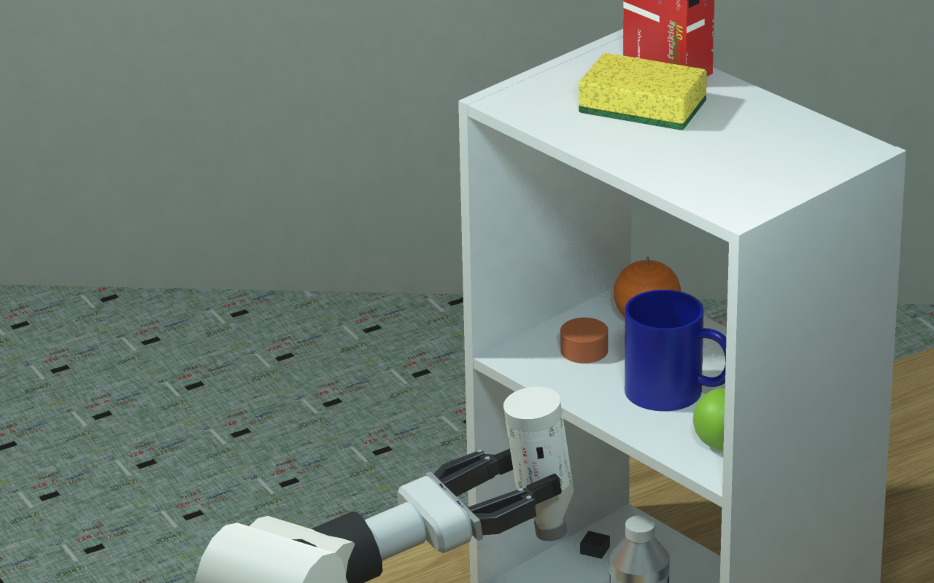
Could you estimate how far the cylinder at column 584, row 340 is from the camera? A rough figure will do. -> 308 centimetres
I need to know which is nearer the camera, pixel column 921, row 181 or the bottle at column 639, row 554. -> the bottle at column 639, row 554
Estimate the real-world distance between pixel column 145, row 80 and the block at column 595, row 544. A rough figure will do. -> 221 centimetres
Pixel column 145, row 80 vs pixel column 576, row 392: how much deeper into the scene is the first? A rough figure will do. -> 224 centimetres
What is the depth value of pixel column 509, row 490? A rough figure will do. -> 323 centimetres
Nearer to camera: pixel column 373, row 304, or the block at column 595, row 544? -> the block at column 595, row 544
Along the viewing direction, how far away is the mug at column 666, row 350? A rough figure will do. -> 298 centimetres
